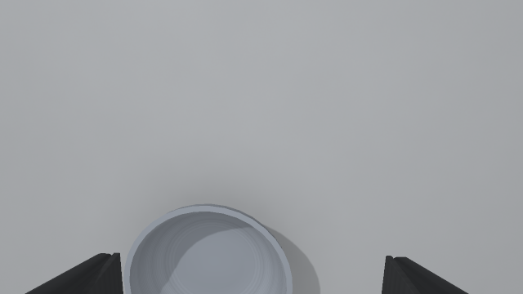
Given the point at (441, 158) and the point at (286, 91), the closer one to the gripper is the point at (286, 91).
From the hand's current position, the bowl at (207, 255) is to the left.
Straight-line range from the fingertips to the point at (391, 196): 10.3 centimetres.
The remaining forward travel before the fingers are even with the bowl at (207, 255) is 6.9 centimetres.
